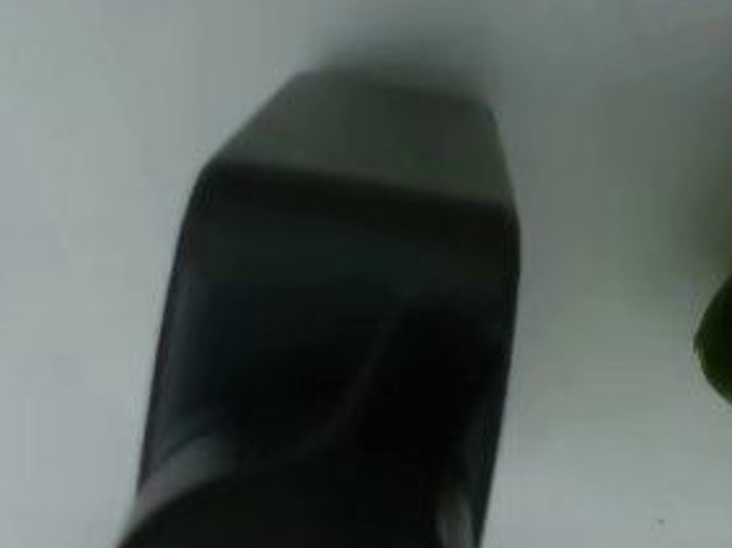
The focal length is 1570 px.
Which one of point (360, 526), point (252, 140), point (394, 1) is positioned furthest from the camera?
point (394, 1)

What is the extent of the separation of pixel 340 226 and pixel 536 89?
4.04 inches

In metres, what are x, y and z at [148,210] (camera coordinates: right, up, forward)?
(-0.035, 0.010, 0.255)

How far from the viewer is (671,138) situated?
25.0 cm

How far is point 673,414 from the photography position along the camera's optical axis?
0.260 m

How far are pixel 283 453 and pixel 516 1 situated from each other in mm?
137

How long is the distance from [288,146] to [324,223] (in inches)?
0.84

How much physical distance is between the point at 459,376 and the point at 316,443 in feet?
0.092

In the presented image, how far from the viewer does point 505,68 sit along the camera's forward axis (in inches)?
9.76

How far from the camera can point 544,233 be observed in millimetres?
254

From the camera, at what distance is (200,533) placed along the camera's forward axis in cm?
12.2

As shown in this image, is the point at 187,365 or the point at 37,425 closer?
the point at 187,365

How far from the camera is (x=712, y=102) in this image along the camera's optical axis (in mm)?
248

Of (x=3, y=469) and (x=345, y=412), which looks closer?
(x=345, y=412)

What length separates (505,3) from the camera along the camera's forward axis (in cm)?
24.6

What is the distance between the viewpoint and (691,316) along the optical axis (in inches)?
10.08

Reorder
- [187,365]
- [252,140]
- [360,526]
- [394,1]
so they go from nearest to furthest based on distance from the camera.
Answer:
[360,526], [187,365], [252,140], [394,1]

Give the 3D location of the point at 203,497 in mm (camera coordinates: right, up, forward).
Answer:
(-13, -17, 122)

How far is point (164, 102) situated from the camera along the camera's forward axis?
0.251 meters

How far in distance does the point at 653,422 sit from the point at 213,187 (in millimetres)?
126

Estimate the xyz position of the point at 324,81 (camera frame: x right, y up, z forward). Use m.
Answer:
(-0.006, 0.029, 0.235)
